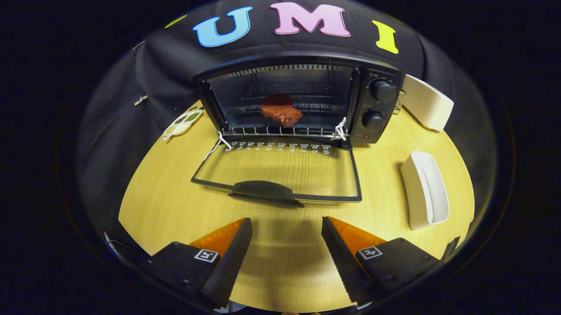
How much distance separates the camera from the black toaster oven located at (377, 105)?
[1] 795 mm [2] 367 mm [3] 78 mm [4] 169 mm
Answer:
4
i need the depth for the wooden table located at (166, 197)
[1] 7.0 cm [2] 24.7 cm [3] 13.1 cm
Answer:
2
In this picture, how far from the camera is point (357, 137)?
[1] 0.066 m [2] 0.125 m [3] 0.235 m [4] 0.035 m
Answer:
3
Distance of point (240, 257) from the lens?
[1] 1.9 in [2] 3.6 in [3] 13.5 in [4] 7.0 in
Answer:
2
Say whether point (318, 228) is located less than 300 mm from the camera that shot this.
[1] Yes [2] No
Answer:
1
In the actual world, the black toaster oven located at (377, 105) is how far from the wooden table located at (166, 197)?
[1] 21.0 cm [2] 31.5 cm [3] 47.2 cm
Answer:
3
